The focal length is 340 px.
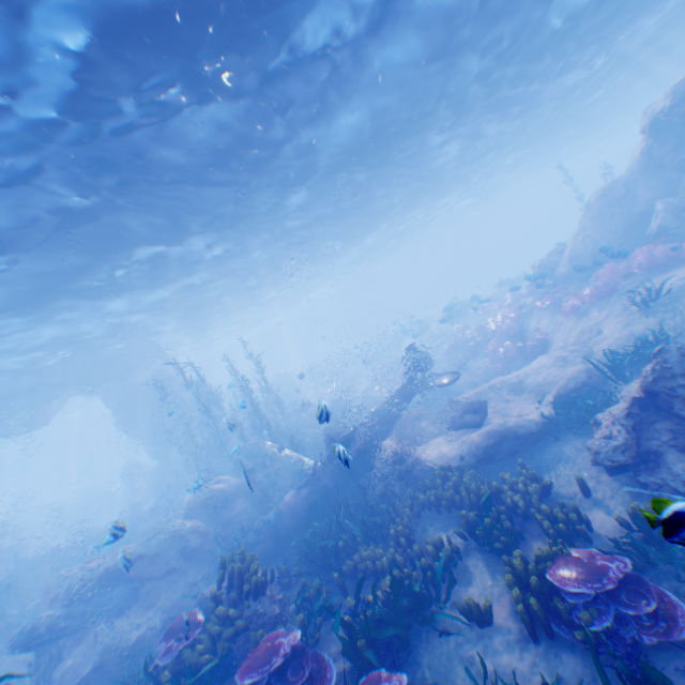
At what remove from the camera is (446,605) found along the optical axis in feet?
21.1

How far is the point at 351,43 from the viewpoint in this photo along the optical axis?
980 centimetres

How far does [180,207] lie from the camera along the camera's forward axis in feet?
44.6

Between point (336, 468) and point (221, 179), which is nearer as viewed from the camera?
point (336, 468)

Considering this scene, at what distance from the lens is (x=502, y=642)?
536 centimetres

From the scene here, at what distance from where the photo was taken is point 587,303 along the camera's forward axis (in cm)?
1530

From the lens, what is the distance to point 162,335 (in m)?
32.9

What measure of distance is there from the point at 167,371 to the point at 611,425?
29.6 m

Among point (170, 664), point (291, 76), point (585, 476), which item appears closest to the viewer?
point (170, 664)

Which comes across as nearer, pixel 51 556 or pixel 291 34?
pixel 291 34

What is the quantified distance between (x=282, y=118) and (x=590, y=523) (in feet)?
45.3

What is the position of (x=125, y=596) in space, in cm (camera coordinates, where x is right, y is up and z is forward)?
(-768, -901, 1214)

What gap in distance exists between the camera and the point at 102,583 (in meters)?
12.3

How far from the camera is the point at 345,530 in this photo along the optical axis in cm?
934

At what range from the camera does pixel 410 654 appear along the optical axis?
588 centimetres

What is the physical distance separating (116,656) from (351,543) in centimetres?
752

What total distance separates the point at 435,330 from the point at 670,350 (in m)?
24.0

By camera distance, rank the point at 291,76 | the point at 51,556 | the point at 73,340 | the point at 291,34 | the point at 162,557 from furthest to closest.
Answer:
1. the point at 73,340
2. the point at 51,556
3. the point at 162,557
4. the point at 291,76
5. the point at 291,34

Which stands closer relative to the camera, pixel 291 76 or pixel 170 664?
pixel 170 664

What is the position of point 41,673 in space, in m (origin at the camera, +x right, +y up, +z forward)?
(-8.91, -9.80, 10.13)

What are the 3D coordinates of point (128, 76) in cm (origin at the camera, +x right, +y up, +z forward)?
(-479, 596, 768)

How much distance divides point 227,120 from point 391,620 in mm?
13187

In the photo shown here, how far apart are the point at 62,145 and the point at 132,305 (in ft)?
47.8
